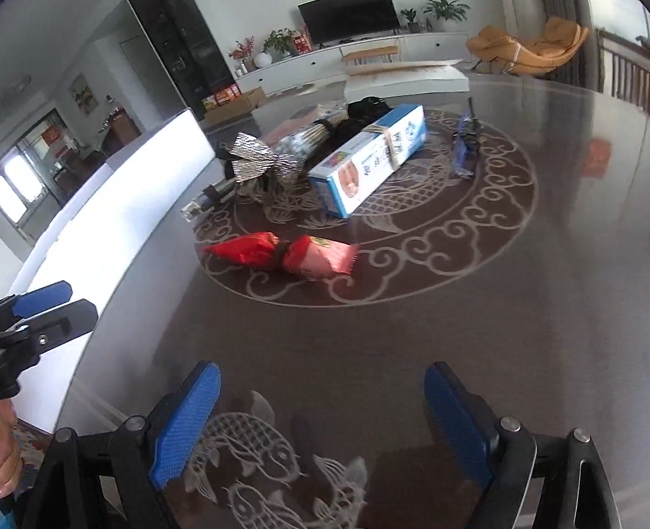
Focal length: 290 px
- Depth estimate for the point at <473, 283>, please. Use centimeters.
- 14.2 cm
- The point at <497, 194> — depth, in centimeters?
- 17.9 cm
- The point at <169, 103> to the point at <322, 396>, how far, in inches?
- 175.8 in
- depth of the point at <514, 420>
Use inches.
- 2.5 in
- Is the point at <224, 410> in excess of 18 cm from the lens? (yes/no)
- No
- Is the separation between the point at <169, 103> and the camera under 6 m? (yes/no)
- Yes
